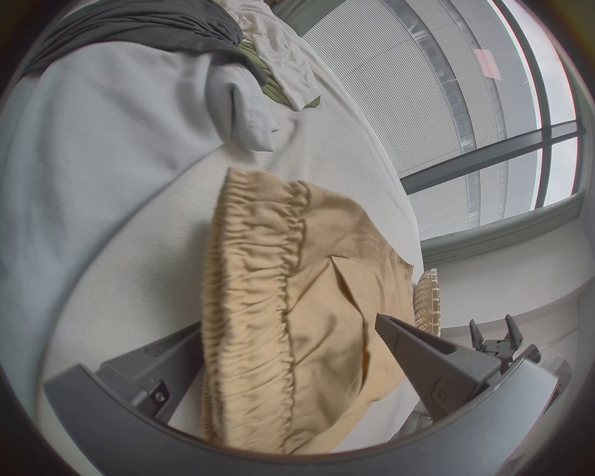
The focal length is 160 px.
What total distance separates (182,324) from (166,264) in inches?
1.19

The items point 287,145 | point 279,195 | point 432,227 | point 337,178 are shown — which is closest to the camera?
point 279,195

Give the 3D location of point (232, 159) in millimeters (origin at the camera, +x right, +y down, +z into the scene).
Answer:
(-46, -57, 103)

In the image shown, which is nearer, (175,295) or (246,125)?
(175,295)

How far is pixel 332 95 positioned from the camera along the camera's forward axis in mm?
334

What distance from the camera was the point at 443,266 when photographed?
1418mm

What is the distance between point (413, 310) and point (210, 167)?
56.2 centimetres

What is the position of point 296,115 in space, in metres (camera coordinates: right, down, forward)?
(-0.001, -0.164, 0.182)

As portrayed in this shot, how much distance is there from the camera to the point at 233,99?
0.257 feet

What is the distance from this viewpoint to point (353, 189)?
0.793ft

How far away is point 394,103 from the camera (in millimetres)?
751

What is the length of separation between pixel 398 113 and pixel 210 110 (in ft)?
4.21

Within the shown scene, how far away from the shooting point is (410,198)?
3.927 feet

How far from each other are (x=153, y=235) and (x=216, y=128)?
0.254 ft

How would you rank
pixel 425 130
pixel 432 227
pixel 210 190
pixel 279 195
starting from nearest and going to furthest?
pixel 279 195 < pixel 210 190 < pixel 425 130 < pixel 432 227

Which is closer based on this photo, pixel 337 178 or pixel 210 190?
pixel 210 190

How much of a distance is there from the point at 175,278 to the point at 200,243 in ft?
0.08

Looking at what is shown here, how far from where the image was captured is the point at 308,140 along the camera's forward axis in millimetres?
182

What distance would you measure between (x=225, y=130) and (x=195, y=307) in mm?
112

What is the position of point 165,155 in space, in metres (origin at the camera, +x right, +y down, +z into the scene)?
(-0.071, -0.045, 0.066)

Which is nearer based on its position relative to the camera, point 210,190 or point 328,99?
point 210,190

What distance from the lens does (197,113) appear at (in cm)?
7.5

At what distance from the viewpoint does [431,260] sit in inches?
57.63
